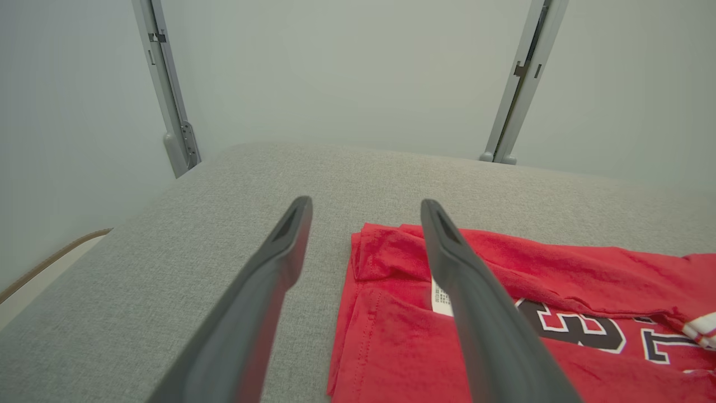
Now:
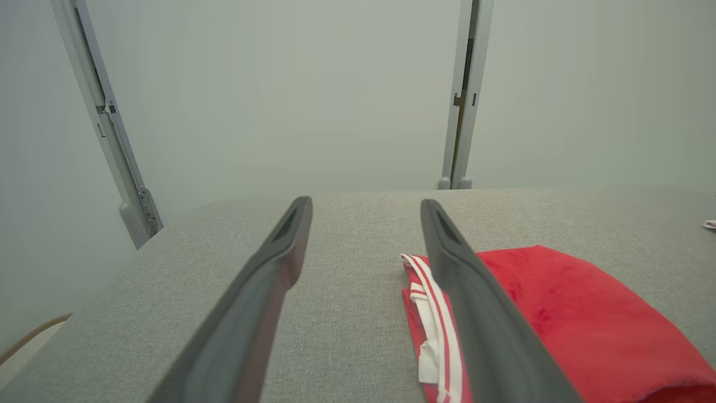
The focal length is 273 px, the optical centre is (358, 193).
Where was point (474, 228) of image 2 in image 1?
[524, 203]
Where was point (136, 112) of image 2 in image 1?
[185, 43]
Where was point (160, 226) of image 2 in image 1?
[198, 160]
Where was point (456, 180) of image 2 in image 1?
[499, 156]
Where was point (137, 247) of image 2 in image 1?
[176, 177]
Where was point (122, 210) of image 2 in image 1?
[165, 139]
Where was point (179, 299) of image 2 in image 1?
[220, 224]
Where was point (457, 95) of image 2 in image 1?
[520, 63]
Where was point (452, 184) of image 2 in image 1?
[495, 159]
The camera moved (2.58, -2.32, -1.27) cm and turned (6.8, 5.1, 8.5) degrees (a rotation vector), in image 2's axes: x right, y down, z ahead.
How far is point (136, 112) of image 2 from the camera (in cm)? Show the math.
Same point in image 1: (185, 43)
Lens distortion: too large to triangulate
Estimated depth ~ 77.9 cm
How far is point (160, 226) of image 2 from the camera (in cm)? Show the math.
Same point in image 1: (198, 160)
Lens distortion: small
With the camera's turn undone = (198, 160) rotated by (-6.8, -5.1, -8.5) degrees = (163, 219)
Parallax in y = 219 - 226 = -7 px, too small to triangulate
Estimated depth ~ 92.7 cm
